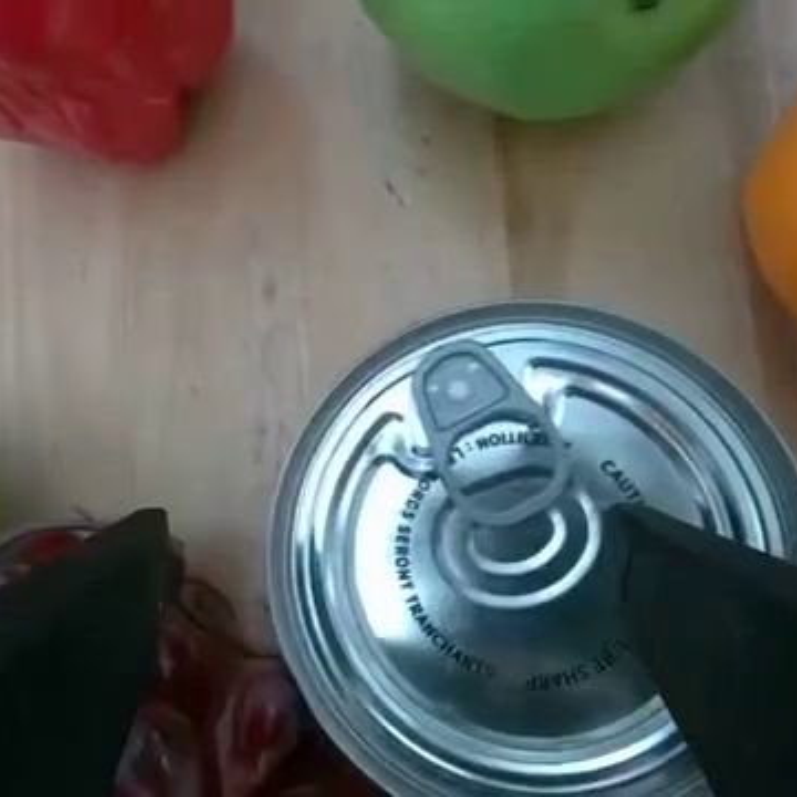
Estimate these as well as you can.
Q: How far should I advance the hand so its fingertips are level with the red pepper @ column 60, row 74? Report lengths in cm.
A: 4.6 centimeters
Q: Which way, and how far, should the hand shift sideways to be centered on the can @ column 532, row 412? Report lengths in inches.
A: Right: 0.9 inches
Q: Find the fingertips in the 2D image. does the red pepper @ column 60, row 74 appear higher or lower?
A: Higher
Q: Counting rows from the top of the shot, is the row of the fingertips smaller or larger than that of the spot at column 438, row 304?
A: Larger
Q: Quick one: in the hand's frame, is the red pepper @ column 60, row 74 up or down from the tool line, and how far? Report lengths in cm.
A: Up: 6.8 centimeters
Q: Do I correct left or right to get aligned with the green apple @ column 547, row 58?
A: Right
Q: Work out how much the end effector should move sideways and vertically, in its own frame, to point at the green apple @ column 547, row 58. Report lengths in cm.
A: Right: 2.8 centimeters, up: 6.9 centimeters
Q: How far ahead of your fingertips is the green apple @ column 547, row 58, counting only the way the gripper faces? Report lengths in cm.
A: 3.6 centimeters
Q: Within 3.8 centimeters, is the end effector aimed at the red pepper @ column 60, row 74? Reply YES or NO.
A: NO
